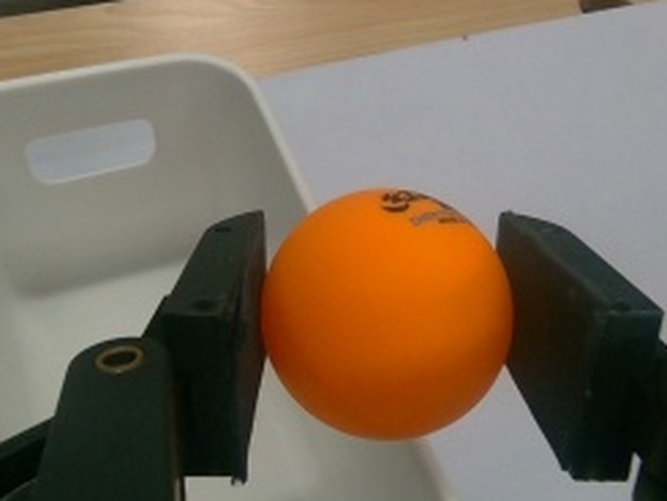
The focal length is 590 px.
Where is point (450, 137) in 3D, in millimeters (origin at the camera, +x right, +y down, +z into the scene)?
(62, -60, 316)

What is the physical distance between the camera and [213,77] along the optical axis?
179 mm

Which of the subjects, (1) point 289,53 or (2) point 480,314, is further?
(1) point 289,53

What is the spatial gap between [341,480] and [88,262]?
12.6cm

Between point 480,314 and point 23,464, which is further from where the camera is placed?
point 480,314

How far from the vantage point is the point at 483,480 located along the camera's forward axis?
0.226 meters

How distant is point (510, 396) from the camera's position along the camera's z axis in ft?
0.804

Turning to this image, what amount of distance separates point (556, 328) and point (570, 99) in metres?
0.302

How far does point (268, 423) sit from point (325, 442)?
0.082ft

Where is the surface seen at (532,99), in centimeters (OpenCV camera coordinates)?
(11.4, -8.7, 34.1)

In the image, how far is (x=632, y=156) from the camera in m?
0.330

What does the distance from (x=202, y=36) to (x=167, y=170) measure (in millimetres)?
175

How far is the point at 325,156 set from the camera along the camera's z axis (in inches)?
11.67

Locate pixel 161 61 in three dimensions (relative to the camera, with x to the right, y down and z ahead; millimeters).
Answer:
(-51, -56, 173)

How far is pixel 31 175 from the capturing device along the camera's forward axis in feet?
0.609

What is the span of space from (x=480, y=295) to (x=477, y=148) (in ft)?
0.795

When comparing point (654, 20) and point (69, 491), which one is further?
point (654, 20)

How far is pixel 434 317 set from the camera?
0.270 ft

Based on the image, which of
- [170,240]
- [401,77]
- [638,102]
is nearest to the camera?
[170,240]

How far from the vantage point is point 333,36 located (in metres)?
0.372

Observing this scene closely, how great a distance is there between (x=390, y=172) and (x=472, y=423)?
126 millimetres

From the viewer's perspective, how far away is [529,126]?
329 millimetres

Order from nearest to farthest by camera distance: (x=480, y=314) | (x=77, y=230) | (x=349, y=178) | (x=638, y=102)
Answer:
(x=480, y=314)
(x=77, y=230)
(x=349, y=178)
(x=638, y=102)
